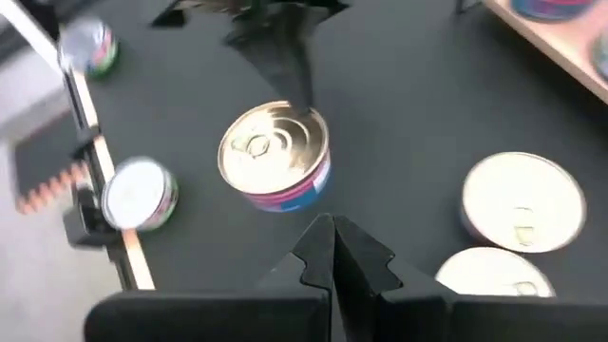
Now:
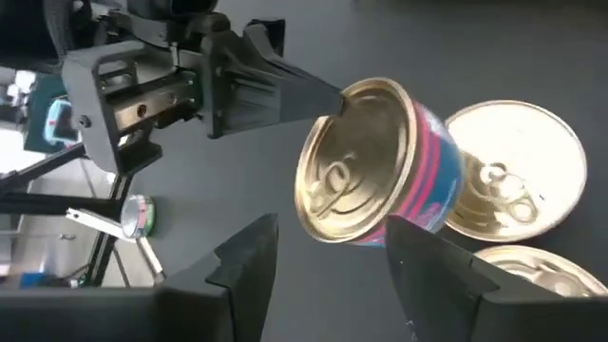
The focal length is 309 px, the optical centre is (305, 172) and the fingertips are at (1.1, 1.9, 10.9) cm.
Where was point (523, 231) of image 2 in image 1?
[521, 248]
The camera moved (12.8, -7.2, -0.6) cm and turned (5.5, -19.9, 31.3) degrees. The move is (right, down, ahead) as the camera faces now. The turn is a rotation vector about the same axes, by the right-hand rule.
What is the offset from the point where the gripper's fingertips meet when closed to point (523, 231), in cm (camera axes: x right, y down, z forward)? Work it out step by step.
Match in image 1: (521, 248)
Lens distortion: small
Corrected for the turn = (521, 248) rotated by (-5.5, 19.9, -31.3) degrees = (768, 100)
Disparity in x = 768 - 523 = 245 px
Pixels from centre = 768 - 305 = 463 px
Depth = (focal length × move right - pixels from centre × move ahead) / disparity = (309 × 12.8 - 463 × (-0.6)) / 245 = (3955.2 - (-277.8)) / 245 = 4233 / 245 = 17.3 cm
Right of the camera ≈ 12.4 cm
Down from the camera ≈ 3.3 cm
From the fingertips = (right, down, depth) - fingertips = (12.4, 3.3, 17.3) - (1.1, 1.9, 10.9) = (11.3, 1.4, 6.4) cm
Between the fingers? no
